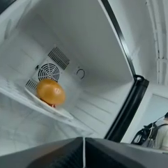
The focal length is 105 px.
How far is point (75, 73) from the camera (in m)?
0.443
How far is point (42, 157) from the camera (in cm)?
6.2
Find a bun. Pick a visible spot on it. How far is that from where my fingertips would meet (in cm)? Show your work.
Where the fingertips would meet: at (93, 134), depth ~ 11.0 cm
Bun: at (51, 93), depth ~ 25.5 cm
Ahead = object depth - fingertip depth = 25.5 - 11.0 = 14.5 cm
Right of the fingertips ~ -9.5 cm
Down from the fingertips ~ -3.5 cm
Total distance = sqrt(ahead**2 + right**2 + down**2) = sqrt(14.5**2 + (-9.5)**2 + (-3.5)**2) = 17.7 cm
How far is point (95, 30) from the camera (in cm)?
25.3
